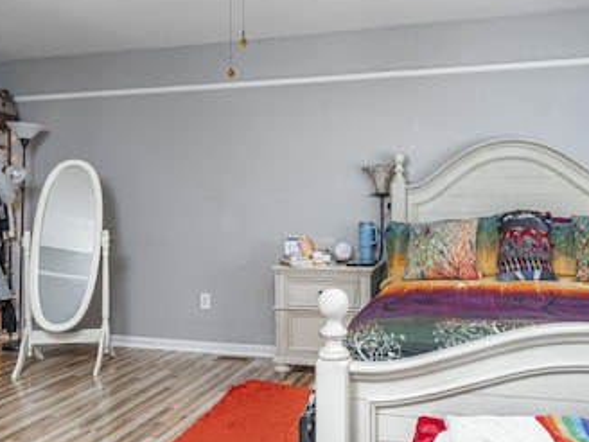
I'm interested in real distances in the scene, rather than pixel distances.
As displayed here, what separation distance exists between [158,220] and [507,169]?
2.78 metres

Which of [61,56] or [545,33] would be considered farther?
[61,56]

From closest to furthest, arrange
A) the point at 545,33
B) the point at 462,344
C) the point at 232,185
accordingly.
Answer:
the point at 462,344, the point at 545,33, the point at 232,185

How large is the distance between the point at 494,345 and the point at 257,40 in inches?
130

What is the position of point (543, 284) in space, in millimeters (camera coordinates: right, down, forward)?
(1280, 323, 2773)

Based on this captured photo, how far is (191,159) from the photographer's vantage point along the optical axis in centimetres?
452

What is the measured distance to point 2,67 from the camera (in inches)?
197

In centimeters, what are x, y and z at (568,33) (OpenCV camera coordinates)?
(189, -129, 359)

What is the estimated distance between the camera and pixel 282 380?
3745mm

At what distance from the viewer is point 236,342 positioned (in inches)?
173

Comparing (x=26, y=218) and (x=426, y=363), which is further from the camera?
(x=26, y=218)

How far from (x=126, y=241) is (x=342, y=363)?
3357 millimetres

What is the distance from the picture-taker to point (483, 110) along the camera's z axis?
3785 mm

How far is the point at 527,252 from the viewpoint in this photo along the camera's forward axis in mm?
3038

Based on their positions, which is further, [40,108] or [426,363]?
[40,108]

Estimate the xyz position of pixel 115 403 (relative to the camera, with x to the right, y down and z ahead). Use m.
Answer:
(-1.04, 1.06, 3.33)

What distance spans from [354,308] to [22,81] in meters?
3.61

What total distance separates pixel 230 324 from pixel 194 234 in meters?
0.78

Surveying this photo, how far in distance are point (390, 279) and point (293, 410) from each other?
937 mm

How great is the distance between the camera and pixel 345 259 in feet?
13.0

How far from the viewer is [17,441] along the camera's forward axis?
283cm

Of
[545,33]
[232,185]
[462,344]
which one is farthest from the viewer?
[232,185]

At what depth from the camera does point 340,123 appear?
4.11m
